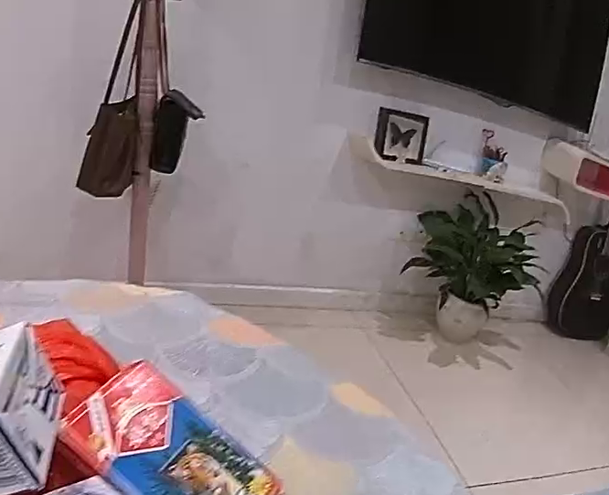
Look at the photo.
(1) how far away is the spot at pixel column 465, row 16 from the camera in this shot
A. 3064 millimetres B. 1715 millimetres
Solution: B
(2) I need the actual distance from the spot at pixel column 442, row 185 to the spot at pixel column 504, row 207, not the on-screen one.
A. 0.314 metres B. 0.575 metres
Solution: A
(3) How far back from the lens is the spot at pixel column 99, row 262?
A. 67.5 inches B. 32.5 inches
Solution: A
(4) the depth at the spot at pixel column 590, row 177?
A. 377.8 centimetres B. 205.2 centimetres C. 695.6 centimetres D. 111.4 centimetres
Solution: B
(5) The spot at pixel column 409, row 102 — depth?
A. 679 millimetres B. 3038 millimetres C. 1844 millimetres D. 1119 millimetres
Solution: C
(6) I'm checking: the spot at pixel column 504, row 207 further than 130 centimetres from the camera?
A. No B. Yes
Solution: B
